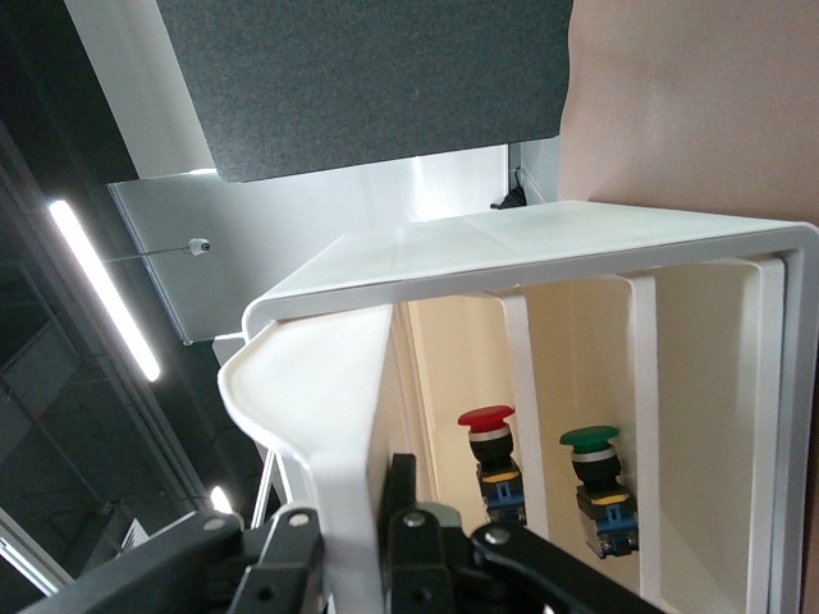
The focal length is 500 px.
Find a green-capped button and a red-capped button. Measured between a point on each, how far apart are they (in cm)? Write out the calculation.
Green-capped button: at (586, 440), depth ≈ 31.9 cm
Red-capped button: at (488, 418), depth ≈ 32.9 cm
Gap across the image ≈ 6.4 cm
Depth gap = 32.9 - 31.9 = 1.0 cm
Straight-line distance = √(gap across the image² + depth gap²) = √(6.4² + 1.0²) = 6.5 cm
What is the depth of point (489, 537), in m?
0.110
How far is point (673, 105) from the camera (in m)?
0.365
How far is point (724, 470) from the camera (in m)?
0.312
